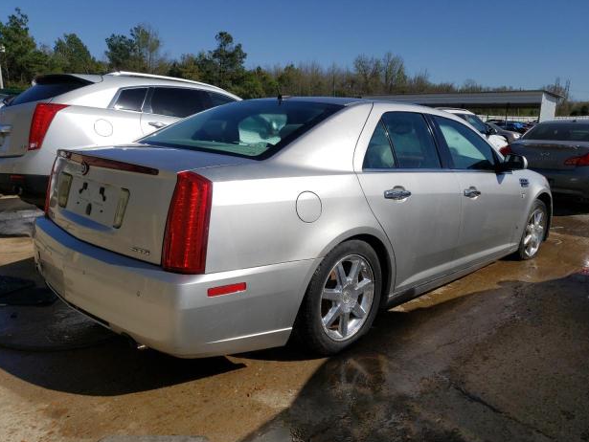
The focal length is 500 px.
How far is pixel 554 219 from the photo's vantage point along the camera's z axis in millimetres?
7373

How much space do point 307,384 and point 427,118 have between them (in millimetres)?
2149

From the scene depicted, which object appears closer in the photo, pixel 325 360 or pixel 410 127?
pixel 325 360

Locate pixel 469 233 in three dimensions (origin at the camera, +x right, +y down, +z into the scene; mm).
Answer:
(1339, 99, 3835)

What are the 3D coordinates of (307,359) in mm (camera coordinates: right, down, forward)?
(78, 807, 2931)

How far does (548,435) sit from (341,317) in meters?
1.18

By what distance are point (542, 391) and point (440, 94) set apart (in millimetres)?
49511

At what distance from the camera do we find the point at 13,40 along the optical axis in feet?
180

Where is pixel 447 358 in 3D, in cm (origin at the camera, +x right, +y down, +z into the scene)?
(92, 83, 302)

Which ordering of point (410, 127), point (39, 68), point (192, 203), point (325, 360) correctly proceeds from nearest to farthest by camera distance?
point (192, 203) → point (325, 360) → point (410, 127) → point (39, 68)

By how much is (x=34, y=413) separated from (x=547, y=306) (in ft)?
11.7

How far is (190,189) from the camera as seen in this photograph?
225cm

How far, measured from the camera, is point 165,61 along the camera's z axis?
199ft

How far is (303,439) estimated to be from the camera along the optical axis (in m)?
2.22

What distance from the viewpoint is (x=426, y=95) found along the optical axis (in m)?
49.8

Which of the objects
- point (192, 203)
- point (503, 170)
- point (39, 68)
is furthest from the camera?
point (39, 68)

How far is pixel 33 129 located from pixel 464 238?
406 centimetres

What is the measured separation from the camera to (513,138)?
521 inches

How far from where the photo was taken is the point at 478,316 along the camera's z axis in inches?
145

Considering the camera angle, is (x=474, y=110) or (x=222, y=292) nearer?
(x=222, y=292)

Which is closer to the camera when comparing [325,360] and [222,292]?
[222,292]

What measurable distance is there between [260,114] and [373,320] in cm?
154

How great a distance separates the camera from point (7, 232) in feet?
18.4
